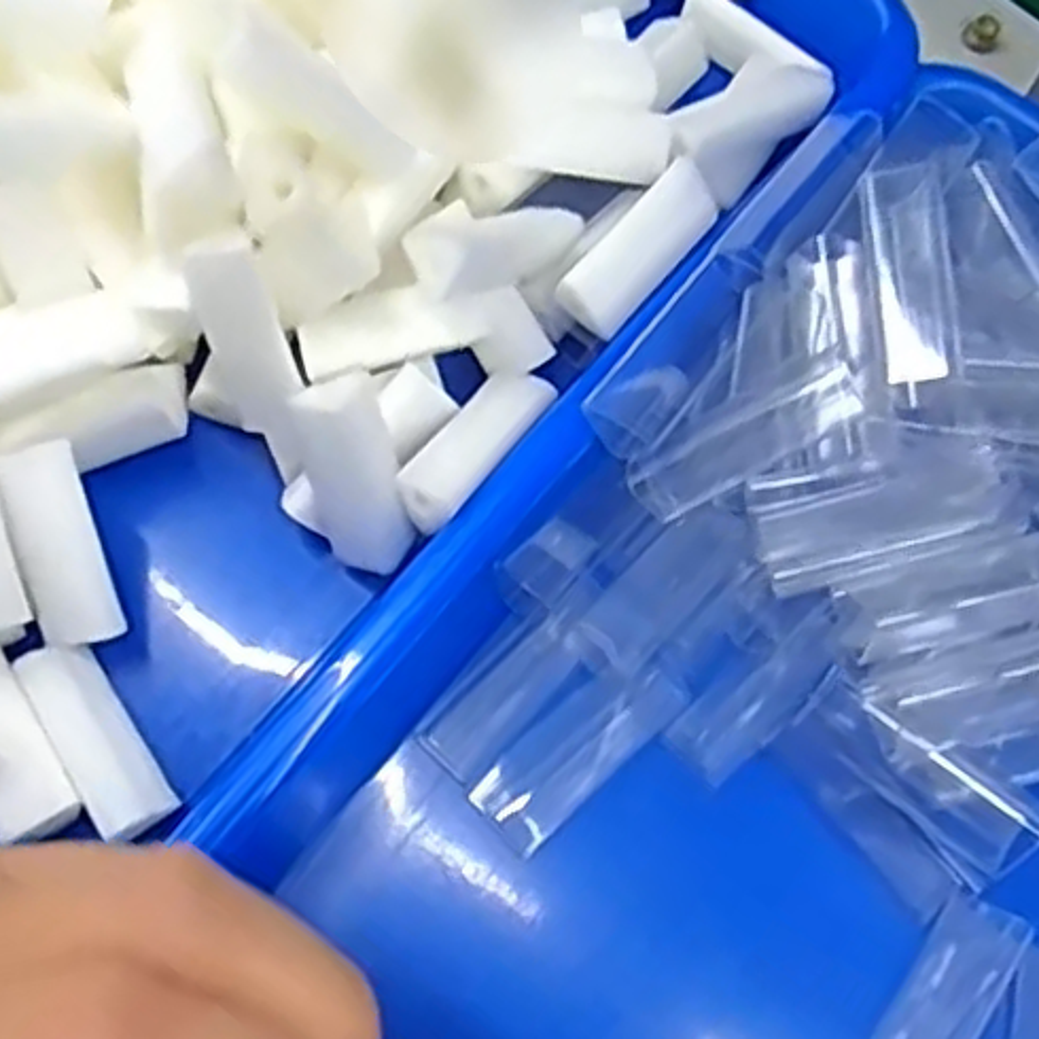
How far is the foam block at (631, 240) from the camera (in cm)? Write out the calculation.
Opposite edges: (706, 183), (574, 320)
Real span ≈ 4.8 cm
Span in the image = √((706 - 574)² + (320 - 183)²) = 190 px
Focal length ≈ 1180 px
Depth = focal length × real span / span in the image = 1180 × 4.8 / 190 = 29.8 cm
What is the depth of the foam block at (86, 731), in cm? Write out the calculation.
Opposite edges: (39, 648), (146, 829)
Real span ≈ 4.8 cm
Span in the image = √((146 - 39)² + (829 - 648)²) = 210 px
Depth = focal length × real span / span in the image = 1180 × 4.8 / 210 = 27.0 cm
